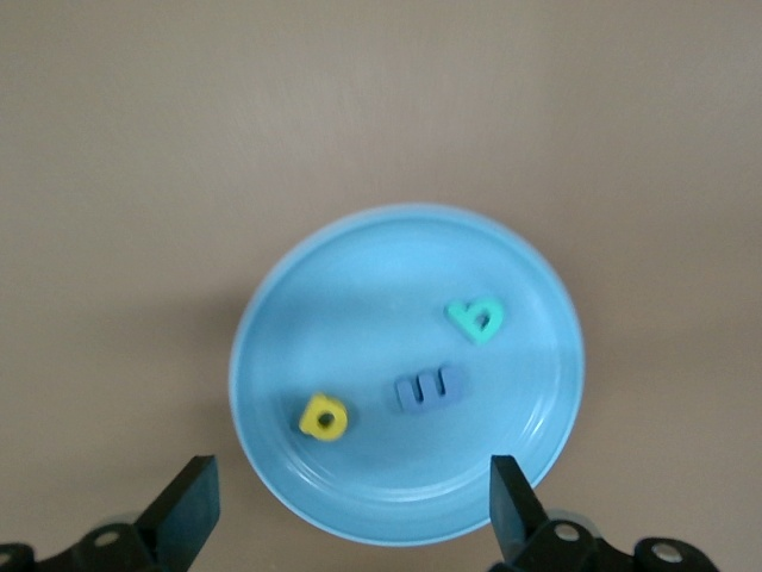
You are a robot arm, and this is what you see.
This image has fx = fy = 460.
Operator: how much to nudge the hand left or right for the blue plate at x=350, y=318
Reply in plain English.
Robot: Probably 0.4 inches left.
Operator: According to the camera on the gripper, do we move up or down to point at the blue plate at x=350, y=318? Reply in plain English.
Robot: Nudge it up.
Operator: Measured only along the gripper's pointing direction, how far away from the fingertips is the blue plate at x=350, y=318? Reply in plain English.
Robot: That'd be 4.2 inches.
